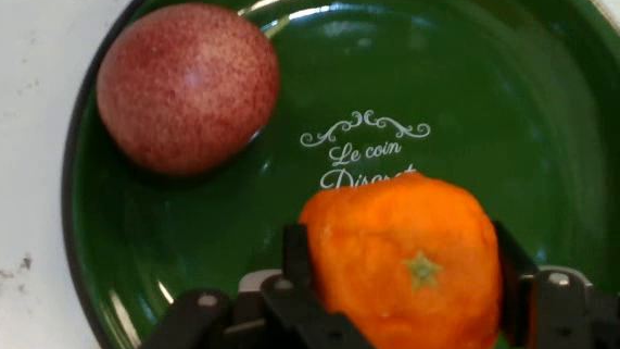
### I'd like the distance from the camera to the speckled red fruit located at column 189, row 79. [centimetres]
Approx. 21.9 cm.

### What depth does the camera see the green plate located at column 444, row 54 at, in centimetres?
Approx. 28.3 cm.

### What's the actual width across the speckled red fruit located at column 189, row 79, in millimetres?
Approx. 64 mm.

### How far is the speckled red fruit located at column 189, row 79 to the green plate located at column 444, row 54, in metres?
Approx. 0.121 m.

